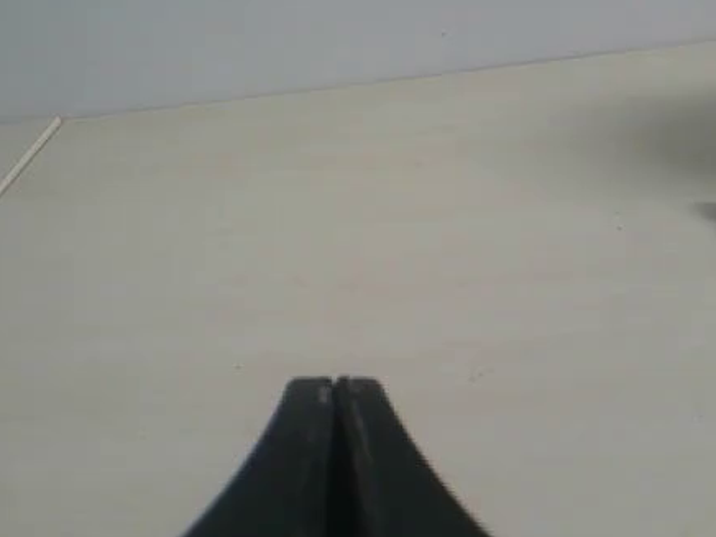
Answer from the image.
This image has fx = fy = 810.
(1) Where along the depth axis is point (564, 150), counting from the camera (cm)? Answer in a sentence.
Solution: Seen from the camera, point (564, 150) lies at a depth of 53.4 cm.
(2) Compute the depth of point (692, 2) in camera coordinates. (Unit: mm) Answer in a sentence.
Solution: The range from the camera to point (692, 2) is 614 mm.
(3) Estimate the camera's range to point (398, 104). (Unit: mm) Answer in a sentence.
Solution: From the viewpoint of this photo, point (398, 104) is 631 mm away.
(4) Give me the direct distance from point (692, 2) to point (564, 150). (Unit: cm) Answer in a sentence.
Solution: Measured point to point, point (692, 2) and point (564, 150) are 18.8 cm apart.
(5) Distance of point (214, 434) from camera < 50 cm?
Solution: yes
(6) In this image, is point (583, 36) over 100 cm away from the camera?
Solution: no
